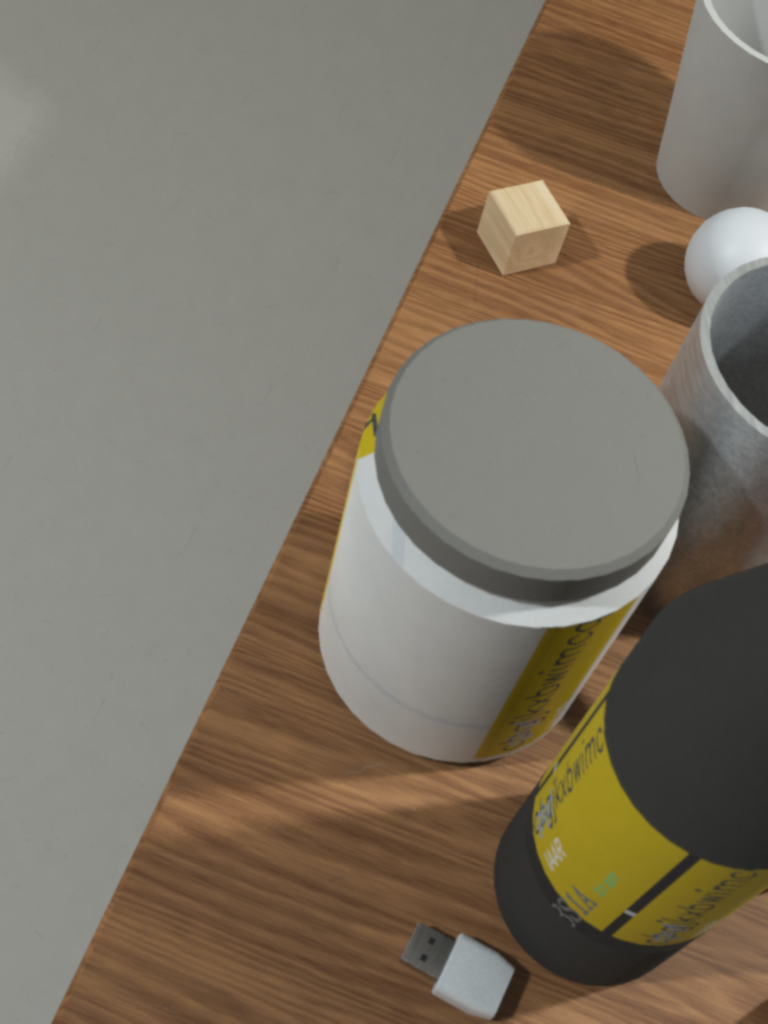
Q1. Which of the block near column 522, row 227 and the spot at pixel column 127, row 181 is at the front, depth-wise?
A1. The block near column 522, row 227 is in front.

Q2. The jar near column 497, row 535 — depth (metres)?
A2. Somewhere near 0.320 m.

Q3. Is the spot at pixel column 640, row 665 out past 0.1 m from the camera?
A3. yep

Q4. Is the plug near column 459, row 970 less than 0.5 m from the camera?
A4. yep

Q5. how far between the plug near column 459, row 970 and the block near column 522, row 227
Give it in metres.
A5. About 0.276 m.

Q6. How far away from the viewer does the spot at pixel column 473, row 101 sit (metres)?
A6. The spot at pixel column 473, row 101 sits about 1.517 m away.

